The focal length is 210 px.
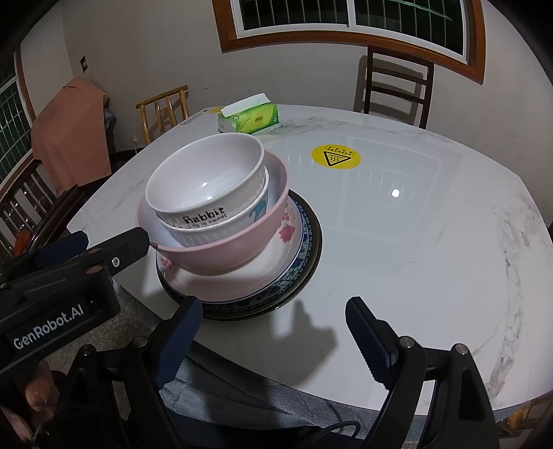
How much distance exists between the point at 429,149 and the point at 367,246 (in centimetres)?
39.4

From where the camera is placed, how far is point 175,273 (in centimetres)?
21.4

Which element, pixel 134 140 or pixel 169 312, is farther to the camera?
pixel 134 140

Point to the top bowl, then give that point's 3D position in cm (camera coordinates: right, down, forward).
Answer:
(207, 179), at (-7.4, -6.8, 22.6)

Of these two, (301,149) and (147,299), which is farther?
(301,149)

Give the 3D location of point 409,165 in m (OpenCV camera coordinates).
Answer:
(0.278, -0.150, 0.349)

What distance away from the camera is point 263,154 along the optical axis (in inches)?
6.38

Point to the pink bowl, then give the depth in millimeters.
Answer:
(241, 248), 158 millimeters

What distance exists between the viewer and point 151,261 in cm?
26.7

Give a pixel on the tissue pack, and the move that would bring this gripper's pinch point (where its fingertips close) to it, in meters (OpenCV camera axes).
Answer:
(249, 119), offset (-0.058, -0.324, 0.320)

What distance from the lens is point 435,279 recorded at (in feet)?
0.660

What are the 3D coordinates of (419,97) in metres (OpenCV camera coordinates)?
(0.791, -0.767, 0.751)

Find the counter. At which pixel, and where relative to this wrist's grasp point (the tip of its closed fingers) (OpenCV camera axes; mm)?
(397, 242), offset (161, -33, 113)

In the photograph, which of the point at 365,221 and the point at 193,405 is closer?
the point at 193,405

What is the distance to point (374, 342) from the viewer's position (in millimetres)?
74

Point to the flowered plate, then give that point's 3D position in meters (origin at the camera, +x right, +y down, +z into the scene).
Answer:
(286, 234), at (0.015, -0.005, 0.239)

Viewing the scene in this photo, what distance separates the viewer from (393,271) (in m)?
0.218

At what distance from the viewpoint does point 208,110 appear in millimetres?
721

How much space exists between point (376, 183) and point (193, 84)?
149.4cm

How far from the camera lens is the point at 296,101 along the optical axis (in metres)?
1.066

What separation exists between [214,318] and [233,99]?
1415mm

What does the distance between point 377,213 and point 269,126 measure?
0.381 m
